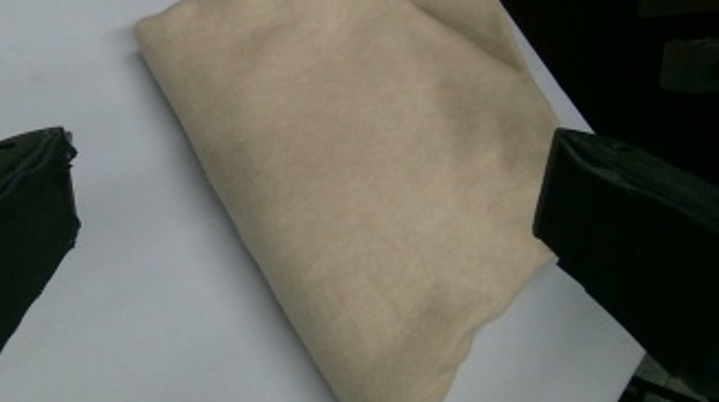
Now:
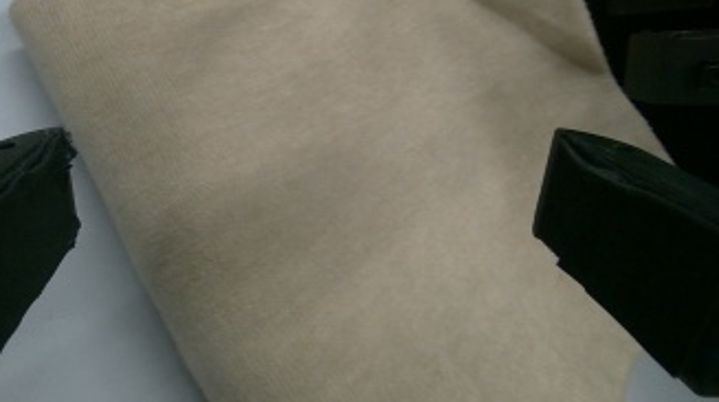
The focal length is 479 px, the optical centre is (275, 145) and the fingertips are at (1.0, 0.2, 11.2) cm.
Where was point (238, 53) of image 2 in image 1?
[274, 55]
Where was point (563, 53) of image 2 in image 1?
[496, 56]
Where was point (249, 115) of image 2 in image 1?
[282, 92]
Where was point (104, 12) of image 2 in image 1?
[192, 29]
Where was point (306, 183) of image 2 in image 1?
[315, 135]
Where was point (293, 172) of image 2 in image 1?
[307, 127]
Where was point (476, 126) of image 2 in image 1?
[432, 104]
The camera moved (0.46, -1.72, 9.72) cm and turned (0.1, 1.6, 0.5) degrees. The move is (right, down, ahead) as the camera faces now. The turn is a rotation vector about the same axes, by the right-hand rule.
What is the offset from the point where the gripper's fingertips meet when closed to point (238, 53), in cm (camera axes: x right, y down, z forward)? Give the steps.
In image 1: (274, 55)
Lens distortion: small
Without the rotation = (274, 55) rotated by (-0.1, -1.6, -0.5) degrees = (260, 56)
Disparity in x = 260 − 238 = 22 px
Pixels from centre = 260 − 275 = -15 px
Depth = (focal length × move right − pixels from centre × move ahead) ÷ disparity = (479 × 0.46 − (-15) × 9.72) ÷ 22 = (220.34 − (-145.8)) ÷ 22 = 366.14 ÷ 22 = 16.6 cm
Right of the camera = (x − centre x) × depth ÷ focal length = (238 − 275) × 16.6 ÷ 479 = -1.3 cm
Down from the camera = (y − centre y) × depth ÷ focal length = (53 − 145) × 16.6 ÷ 479 = -3.2 cm
Offset = (right, down, depth) − fingertips = (-1.3, -3.2, 16.6) − (1.0, 0.2, 11.2) = (-2.3, -3.4, 5.4) cm
Between the fingers? no
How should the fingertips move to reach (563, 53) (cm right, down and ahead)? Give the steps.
In image 1: (496, 56)
Lens distortion: small
Without the rotation = (496, 56) rotated by (-0.1, -1.6, -0.5) degrees = (479, 56)
Disparity in x = 479 − 563 = -84 px
Pixels from centre = 479 − 275 = 204 px
Depth = (focal length × move right − pixels from centre × move ahead) ÷ disparity = (479 × 0.46 − 204 × 9.72) ÷ (-84) = (220.34 − 1982.88) ÷ (-84) = -1762.54 ÷ (-84) = 21.0 cm
Right of the camera ≈ 12.8 cm
Down from the camera ≈ -4.1 cm
Offset = (right, down, depth) − fingertips = (12.8, -4.1, 21.0) − (1.0, 0.2, 11.2) = (11.8, -4.3, 9.8) cm
Between the fingers? no
